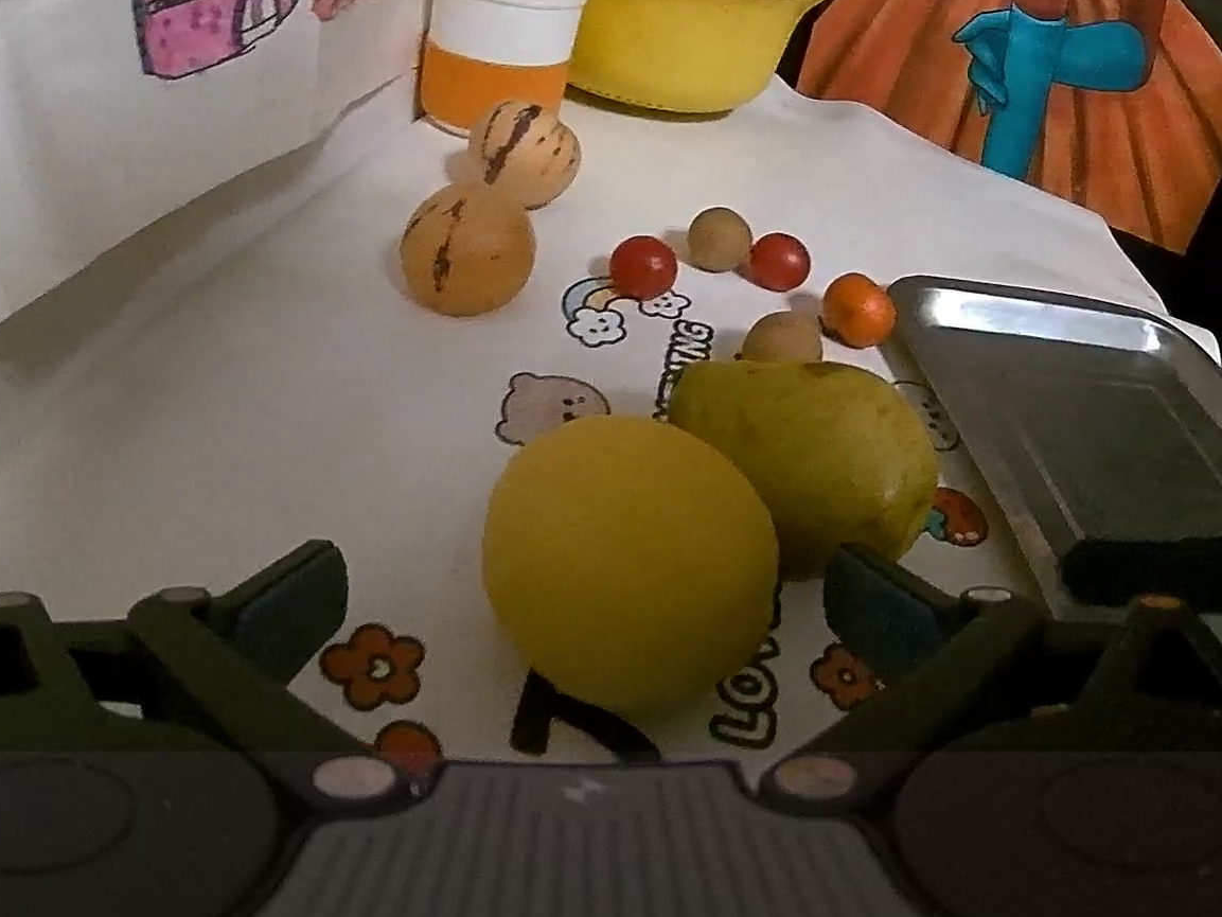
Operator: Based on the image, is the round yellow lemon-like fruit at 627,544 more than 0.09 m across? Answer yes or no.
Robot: No
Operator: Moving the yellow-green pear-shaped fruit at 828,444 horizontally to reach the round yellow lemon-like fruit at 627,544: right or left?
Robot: Left
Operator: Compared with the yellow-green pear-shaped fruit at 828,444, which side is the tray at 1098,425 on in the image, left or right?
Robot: Right
